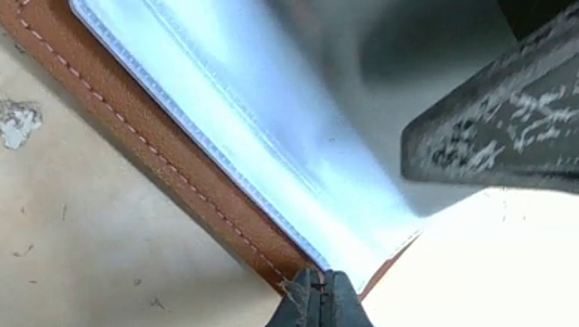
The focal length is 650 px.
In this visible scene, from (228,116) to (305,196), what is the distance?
26 millimetres

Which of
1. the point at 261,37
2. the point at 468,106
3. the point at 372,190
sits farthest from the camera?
the point at 372,190

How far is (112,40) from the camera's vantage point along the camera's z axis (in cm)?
11.5

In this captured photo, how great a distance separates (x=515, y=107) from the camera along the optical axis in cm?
10.4

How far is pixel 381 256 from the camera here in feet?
0.507

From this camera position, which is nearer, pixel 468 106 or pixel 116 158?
pixel 468 106

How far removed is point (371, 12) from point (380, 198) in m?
0.043

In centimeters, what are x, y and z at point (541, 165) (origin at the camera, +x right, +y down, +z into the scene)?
(4.5, 0.0, 11.3)

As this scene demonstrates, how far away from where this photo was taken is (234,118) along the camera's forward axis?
128 millimetres

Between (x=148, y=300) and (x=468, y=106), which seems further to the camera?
(x=148, y=300)

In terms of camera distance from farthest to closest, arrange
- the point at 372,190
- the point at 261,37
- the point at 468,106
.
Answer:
the point at 372,190, the point at 261,37, the point at 468,106

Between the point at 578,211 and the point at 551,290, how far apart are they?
0.088 feet

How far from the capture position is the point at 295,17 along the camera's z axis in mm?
125

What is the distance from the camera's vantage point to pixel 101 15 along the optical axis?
0.376ft

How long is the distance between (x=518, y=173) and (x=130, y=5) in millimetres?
75

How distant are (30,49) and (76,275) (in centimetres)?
4.4

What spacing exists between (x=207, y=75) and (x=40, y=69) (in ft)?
0.100

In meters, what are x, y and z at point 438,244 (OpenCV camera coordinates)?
(0.041, 0.022, 0.174)

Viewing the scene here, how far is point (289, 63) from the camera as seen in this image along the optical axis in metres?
0.128

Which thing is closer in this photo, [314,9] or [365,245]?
[314,9]

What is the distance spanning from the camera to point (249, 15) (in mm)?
123

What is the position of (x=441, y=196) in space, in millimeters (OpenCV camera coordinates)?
(37, 8, 156)

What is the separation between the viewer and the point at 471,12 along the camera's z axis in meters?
0.127
